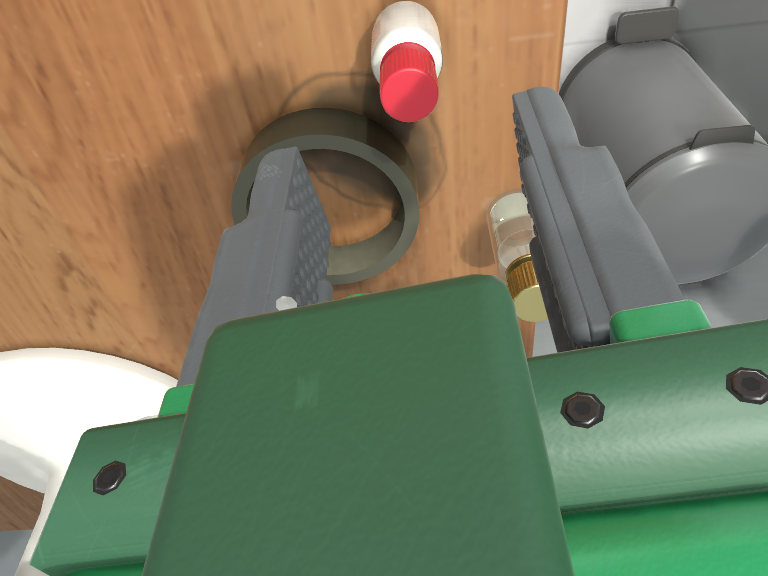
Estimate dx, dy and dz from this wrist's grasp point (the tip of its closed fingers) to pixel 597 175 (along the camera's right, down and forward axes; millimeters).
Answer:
(32, 11, -45)

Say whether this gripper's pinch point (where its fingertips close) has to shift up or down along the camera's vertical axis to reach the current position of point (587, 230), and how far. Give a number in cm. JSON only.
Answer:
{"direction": "down", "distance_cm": 2.2}

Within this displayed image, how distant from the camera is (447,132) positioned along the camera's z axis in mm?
283

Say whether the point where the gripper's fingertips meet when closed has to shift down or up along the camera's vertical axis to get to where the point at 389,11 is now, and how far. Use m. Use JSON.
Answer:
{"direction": "up", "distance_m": 0.078}

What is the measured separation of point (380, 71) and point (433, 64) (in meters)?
0.020

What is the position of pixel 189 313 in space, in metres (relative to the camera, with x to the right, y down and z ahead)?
(-0.122, 0.016, 0.371)

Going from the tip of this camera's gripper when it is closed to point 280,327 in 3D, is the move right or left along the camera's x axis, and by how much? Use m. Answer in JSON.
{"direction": "left", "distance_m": 0.018}

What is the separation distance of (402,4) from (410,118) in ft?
0.183

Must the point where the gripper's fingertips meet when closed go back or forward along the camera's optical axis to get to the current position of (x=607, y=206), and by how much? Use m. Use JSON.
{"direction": "back", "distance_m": 0.051}

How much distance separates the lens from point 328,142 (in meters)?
0.259

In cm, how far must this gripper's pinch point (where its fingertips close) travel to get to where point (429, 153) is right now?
14.0

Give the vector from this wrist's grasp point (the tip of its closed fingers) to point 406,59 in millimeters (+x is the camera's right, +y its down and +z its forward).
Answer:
(0, -48, 52)

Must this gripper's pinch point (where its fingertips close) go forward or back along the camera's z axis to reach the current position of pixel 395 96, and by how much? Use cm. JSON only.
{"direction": "forward", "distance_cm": 5.4}

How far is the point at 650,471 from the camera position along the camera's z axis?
0.199 feet

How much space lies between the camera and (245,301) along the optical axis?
111 millimetres

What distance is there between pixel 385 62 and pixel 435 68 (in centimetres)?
1.9

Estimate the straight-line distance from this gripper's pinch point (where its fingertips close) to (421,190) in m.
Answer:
0.152

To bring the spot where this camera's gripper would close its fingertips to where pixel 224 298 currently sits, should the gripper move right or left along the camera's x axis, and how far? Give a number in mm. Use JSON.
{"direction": "left", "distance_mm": 38}

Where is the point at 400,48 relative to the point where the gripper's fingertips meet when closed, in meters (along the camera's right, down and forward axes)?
(-0.002, -0.056, 0.062)

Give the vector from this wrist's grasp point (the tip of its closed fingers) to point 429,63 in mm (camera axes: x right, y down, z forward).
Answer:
(9, -48, 56)
